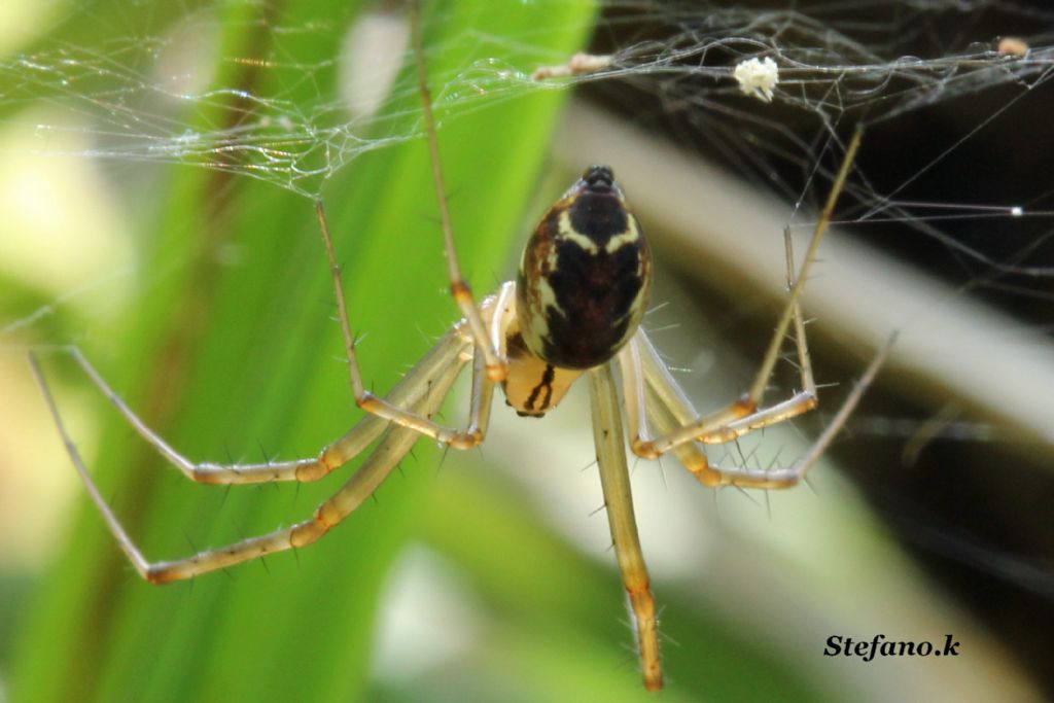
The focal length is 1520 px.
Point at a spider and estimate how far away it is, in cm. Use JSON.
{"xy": [530, 372], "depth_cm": 3.1}
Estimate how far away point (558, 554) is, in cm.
3.7
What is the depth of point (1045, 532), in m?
0.04
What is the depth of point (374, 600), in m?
0.03
